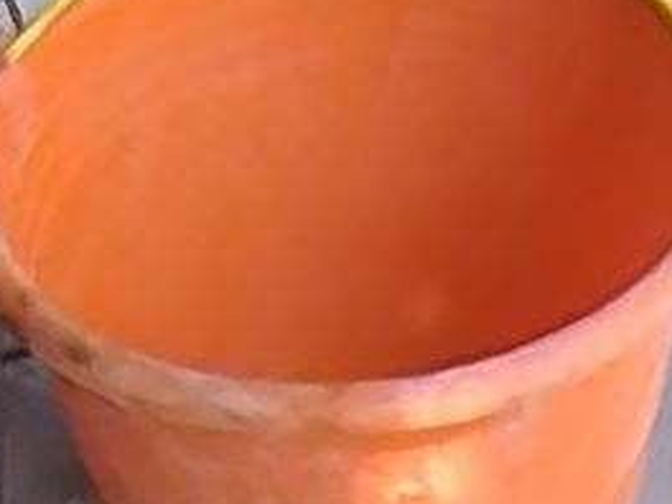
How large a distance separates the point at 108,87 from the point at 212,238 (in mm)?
81

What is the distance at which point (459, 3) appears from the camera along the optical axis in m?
0.763

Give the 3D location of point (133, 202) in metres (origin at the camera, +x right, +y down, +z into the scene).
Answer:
(-0.088, -0.021, 0.786)

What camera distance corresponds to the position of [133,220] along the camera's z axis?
790mm

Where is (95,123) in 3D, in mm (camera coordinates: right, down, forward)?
(-102, -55, 770)

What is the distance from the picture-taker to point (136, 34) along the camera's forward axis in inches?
30.02

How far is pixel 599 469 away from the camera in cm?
63.6

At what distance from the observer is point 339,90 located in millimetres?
770

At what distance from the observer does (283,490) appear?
58.3 cm

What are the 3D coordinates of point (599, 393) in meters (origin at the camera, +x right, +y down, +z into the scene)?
(0.083, 0.044, 0.569)

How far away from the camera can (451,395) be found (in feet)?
1.709

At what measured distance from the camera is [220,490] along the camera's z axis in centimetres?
59.4

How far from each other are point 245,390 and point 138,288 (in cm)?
27.3

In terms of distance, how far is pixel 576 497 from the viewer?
63.2cm

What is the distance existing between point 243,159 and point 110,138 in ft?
0.187
